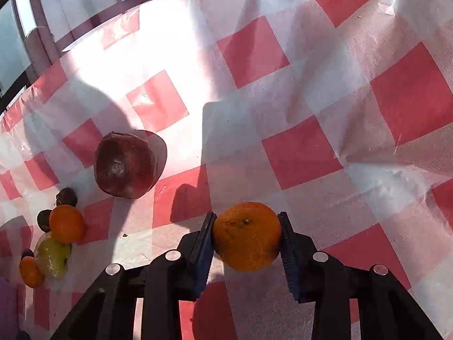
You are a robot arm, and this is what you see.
Let's figure out how wide the small orange at (248, 231) is.
[A] 3.5 cm [B] 1.1 cm [C] 2.3 cm [D] 1.6 cm
Answer:
A
How far off is the small orange at (248, 231) from the dark red round fruit at (125, 161)?
[A] 6.3 cm [B] 1.7 cm [C] 12.2 cm [D] 3.2 cm
Answer:
C
Work out how far the dark red round fruit at (125, 161) is from the camera's viewpoint.
[A] 9.5 cm [B] 14.9 cm [C] 23.3 cm [D] 6.0 cm
Answer:
B
